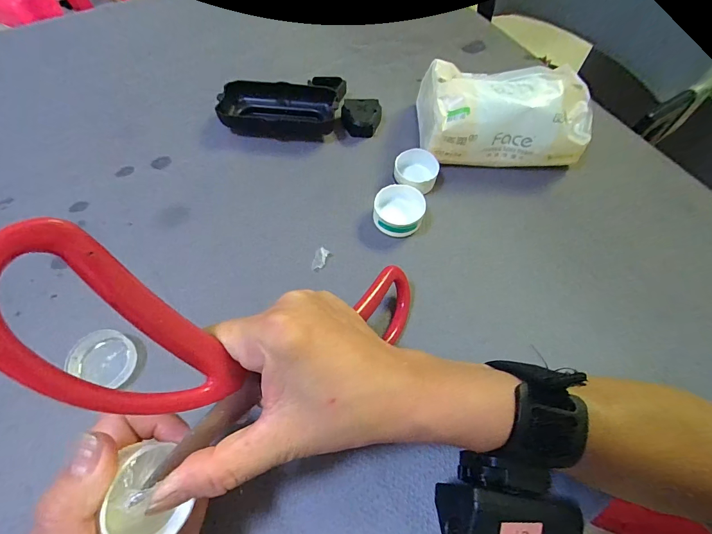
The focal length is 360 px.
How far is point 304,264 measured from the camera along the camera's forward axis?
29.0 cm

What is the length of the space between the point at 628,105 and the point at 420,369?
0.619m

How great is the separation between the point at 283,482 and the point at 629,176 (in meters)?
0.398

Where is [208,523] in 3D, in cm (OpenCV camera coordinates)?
(-8.4, 14.7, 20.8)

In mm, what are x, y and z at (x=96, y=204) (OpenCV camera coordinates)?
(-227, -55, 317)

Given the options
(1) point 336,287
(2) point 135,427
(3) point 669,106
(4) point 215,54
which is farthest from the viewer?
(3) point 669,106

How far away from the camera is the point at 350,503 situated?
216mm

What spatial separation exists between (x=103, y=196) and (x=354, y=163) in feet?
0.743

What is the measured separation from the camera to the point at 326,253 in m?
0.292

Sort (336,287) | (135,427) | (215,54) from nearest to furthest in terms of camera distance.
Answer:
(135,427) → (336,287) → (215,54)

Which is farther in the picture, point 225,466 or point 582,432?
point 582,432

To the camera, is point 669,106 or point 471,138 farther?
point 669,106

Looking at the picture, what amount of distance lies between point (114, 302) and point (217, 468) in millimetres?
75

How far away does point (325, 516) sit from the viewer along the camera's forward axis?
21.3 cm

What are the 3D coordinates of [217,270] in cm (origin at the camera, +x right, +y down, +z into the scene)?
(-10.8, 0.3, 28.4)

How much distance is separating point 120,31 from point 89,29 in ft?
0.126

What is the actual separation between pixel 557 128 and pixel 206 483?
0.343 m

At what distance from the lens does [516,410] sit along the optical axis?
0.556ft

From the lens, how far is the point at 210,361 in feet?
0.507

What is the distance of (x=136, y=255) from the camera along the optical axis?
291 millimetres

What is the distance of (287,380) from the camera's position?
15.4 cm

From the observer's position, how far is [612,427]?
0.571 ft

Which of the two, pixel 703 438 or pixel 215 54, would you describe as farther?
pixel 215 54
